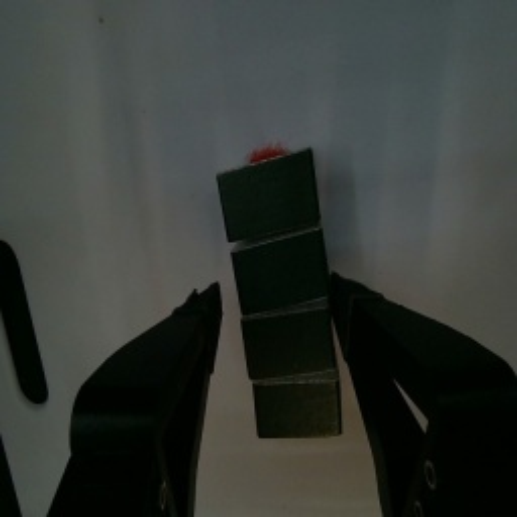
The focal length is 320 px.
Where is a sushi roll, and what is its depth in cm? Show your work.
Position in the image: (275, 223)
Opposite edges: (222, 209), (317, 187)
Span in the image = √((317 - 222)² + (209 - 187)²) = 98 px
Real span ≈ 3.6 cm
Depth = focal length × real span / span in the image = 320 × 3.6 / 98 = 11.8 cm
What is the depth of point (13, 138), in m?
0.159
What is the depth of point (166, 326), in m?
0.102
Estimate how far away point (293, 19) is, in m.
0.130
